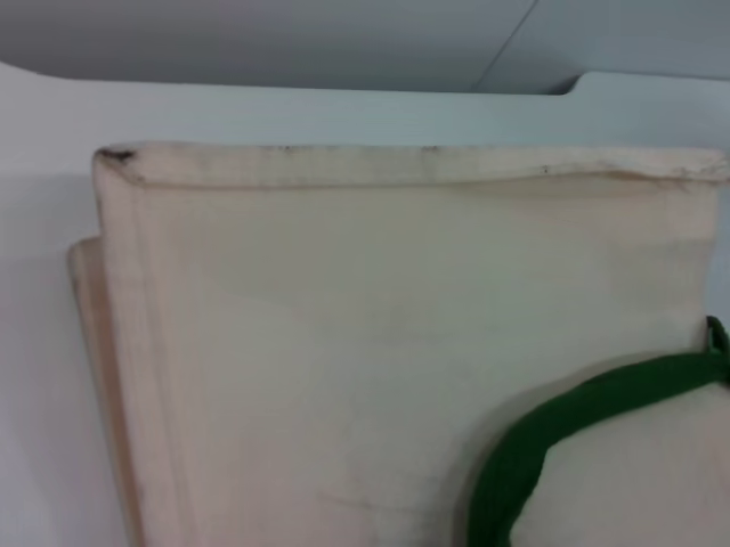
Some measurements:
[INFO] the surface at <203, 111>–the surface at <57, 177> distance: 82 mm
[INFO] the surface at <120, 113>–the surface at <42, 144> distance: 40 mm
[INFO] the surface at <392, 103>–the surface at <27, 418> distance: 262 mm
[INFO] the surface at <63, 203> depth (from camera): 324 mm
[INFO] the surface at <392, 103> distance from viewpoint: 419 mm
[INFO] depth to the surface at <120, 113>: 346 mm
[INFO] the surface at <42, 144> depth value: 327 mm
